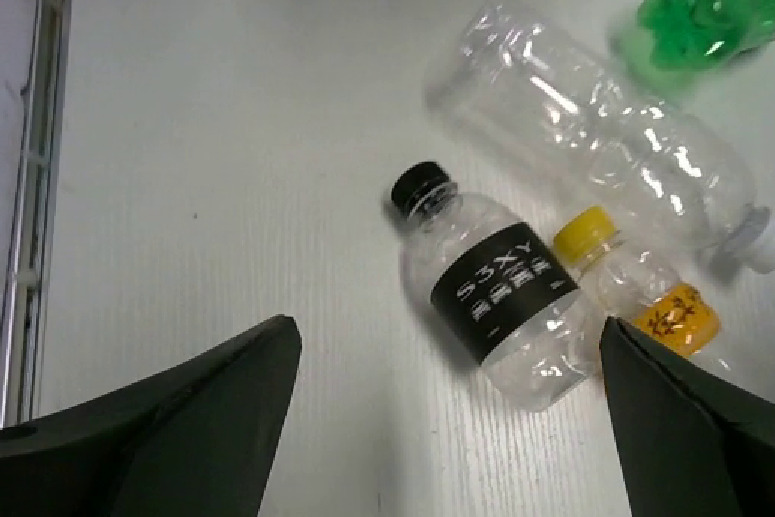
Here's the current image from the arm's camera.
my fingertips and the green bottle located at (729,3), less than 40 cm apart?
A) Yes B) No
A
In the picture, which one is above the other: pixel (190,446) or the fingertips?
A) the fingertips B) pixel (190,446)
A
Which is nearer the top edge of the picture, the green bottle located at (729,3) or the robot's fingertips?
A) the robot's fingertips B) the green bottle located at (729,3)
B
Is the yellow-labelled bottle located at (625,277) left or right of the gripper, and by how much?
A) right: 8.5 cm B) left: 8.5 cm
A
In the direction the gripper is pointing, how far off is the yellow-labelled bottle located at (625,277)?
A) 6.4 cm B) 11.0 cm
B
